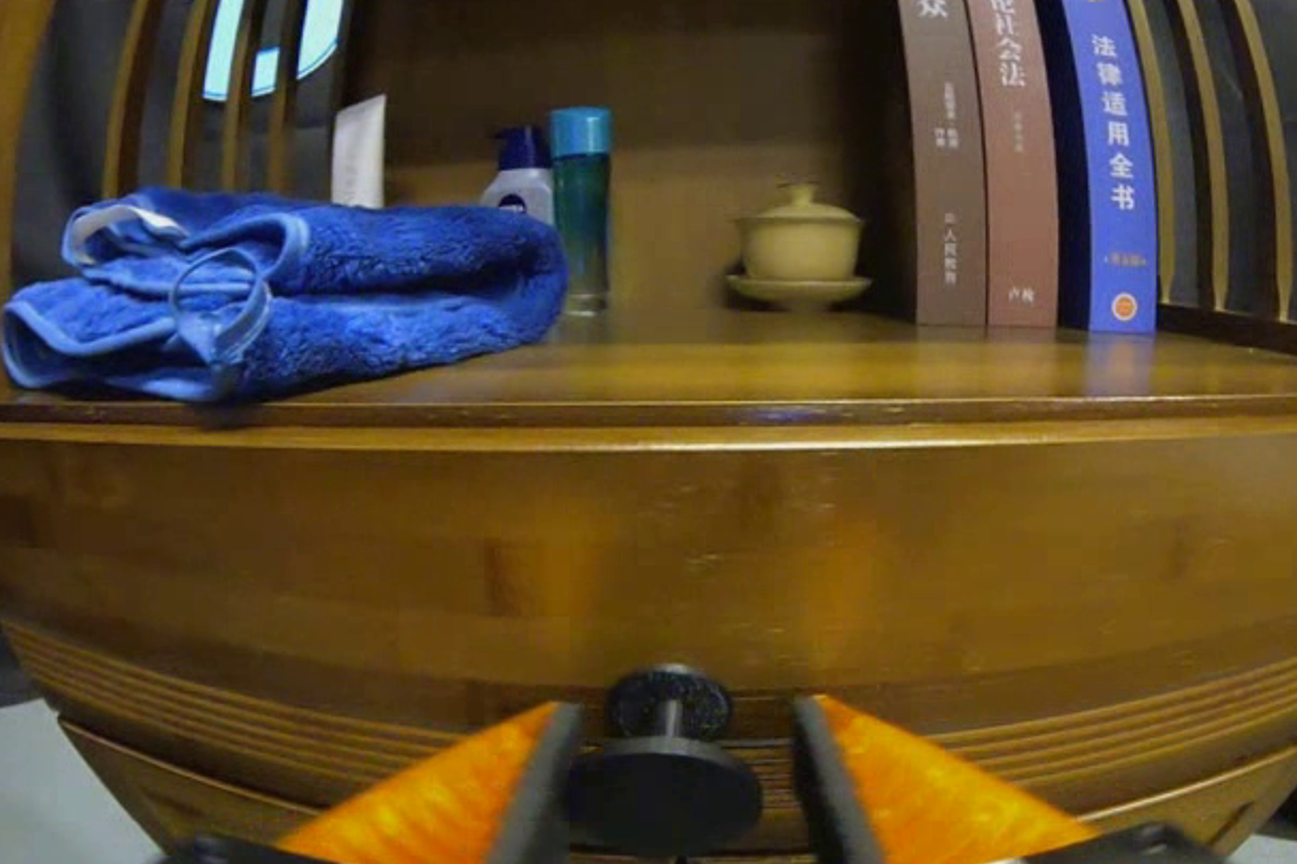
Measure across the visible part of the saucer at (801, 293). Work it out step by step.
True span ≈ 6.7 cm
Edges: (736, 291), (851, 295)
Apparent span = √((851 − 736)² + (295 − 291)²) = 115 px
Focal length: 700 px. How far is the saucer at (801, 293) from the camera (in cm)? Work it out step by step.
Distance = focal length × true span / apparent span = 700 × 6.7 / 115 = 40.8 cm
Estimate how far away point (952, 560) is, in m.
0.132
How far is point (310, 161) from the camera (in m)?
0.400
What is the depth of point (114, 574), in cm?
14.5
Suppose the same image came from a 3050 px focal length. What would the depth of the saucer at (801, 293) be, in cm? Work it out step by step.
Distance = focal length × true span / apparent span = 3050 × 6.7 / 115 = 177.7 cm
